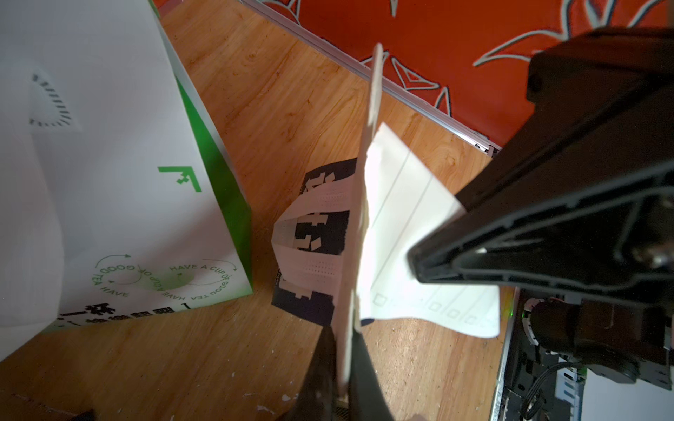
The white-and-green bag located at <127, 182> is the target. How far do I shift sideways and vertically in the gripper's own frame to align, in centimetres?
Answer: left 12.2 centimetres, up 3.7 centimetres
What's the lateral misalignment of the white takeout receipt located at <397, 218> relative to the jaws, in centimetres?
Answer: right 2.0 centimetres
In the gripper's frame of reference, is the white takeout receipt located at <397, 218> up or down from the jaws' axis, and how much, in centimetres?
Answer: up 4.6 centimetres
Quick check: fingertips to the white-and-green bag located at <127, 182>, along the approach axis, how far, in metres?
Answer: 0.063 metres
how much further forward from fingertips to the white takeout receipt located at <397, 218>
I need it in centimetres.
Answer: 0.9 centimetres
